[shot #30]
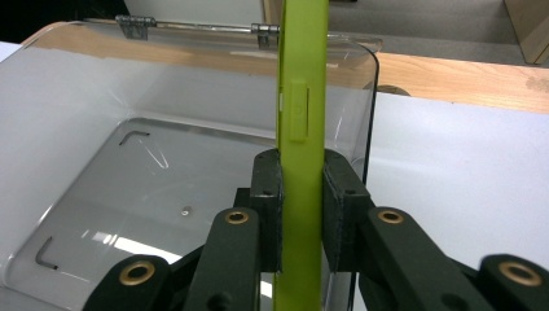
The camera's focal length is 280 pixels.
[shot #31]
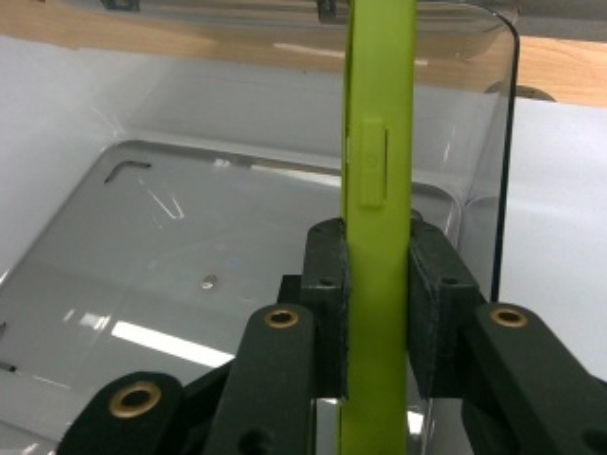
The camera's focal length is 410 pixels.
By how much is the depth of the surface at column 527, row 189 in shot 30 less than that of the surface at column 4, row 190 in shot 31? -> 7.0cm.
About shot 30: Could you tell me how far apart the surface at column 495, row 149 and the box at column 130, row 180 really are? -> 29.8cm.
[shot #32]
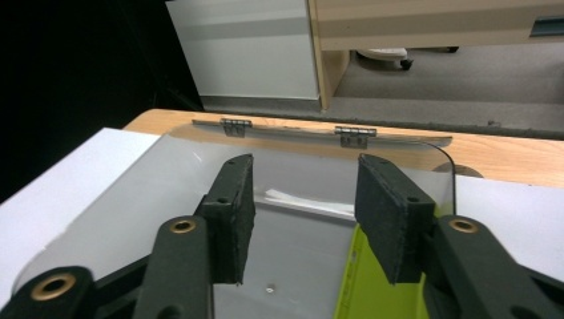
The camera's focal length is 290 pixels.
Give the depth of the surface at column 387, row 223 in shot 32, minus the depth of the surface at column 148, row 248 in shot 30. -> -11.9cm.
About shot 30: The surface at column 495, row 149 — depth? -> 22.2cm.
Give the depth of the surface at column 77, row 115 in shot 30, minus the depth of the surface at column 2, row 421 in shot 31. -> 4.8cm.
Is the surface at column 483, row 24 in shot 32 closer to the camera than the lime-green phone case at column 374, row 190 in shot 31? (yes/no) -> No.
